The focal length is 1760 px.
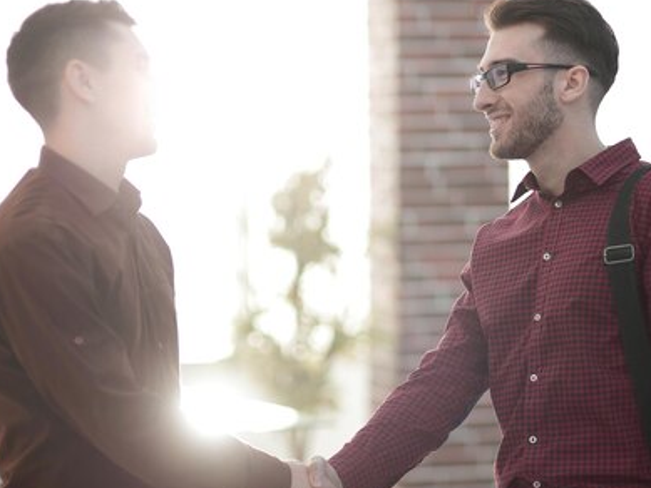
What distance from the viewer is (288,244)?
7.94m

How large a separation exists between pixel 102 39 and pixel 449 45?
523cm

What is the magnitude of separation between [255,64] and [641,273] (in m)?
6.48

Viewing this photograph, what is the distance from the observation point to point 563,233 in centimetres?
281

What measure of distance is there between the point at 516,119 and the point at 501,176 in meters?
4.84

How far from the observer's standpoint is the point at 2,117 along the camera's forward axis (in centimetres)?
874

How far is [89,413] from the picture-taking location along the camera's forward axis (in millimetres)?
2383

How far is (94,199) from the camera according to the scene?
2502mm

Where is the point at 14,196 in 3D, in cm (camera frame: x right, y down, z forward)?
(-44, -7, 249)

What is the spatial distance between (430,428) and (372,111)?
16.6 feet

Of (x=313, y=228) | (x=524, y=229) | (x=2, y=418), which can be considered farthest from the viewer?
(x=313, y=228)

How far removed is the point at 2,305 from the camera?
2.39 metres

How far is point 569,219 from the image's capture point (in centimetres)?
282

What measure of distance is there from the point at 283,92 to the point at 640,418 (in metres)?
6.51

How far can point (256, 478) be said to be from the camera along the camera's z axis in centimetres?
265

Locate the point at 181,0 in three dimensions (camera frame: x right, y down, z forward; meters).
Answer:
(-0.74, -1.25, 9.03)

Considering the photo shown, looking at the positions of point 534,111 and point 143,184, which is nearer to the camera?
point 534,111

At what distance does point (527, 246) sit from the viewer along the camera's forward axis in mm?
2868

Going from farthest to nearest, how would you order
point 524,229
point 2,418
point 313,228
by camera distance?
1. point 313,228
2. point 524,229
3. point 2,418

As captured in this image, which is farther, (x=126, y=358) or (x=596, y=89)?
(x=596, y=89)

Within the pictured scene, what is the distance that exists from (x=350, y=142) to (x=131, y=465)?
668cm

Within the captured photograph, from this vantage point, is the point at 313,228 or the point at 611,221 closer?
the point at 611,221

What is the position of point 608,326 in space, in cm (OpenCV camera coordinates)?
(43, 13, 270)
